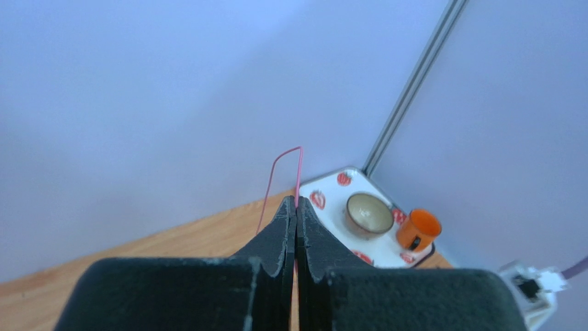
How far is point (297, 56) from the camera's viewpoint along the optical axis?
553mm

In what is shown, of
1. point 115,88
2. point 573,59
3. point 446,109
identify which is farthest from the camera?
point 446,109

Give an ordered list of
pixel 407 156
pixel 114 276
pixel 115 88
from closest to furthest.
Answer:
pixel 114 276, pixel 115 88, pixel 407 156

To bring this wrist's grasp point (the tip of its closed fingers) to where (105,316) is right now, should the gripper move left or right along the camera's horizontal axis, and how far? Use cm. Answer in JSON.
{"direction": "left", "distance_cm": 1.8}

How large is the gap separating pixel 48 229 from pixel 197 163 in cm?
26.4

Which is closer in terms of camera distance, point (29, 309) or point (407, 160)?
point (29, 309)

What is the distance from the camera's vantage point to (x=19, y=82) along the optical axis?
341mm

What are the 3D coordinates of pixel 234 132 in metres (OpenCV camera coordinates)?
(-0.126, -0.070, 0.587)

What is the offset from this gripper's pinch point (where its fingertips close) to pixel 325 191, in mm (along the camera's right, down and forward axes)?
(81, 51, 731)

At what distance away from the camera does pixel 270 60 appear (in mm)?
523

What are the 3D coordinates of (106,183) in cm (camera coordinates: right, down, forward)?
(-32.3, 2.6, 50.0)

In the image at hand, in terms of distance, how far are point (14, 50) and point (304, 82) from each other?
0.431m

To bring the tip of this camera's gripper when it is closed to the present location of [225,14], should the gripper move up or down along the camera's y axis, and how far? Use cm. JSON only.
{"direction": "up", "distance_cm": 24.0}

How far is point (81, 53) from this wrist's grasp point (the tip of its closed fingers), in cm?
36.9

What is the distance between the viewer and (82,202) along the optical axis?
1.629 ft

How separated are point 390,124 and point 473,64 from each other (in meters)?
0.272

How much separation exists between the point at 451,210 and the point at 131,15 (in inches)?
33.31

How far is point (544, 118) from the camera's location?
2.033 ft

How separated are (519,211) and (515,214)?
0.042ft

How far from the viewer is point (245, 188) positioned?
0.733m

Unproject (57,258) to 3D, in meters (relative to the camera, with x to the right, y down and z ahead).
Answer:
(-0.446, 0.166, 0.545)

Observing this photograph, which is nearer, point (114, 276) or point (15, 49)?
point (114, 276)

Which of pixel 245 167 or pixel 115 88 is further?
pixel 245 167

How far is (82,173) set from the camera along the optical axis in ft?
1.515

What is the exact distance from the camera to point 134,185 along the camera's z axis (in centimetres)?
53.5

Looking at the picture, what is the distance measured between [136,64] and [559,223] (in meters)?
0.858

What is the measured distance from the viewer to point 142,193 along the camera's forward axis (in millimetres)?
557
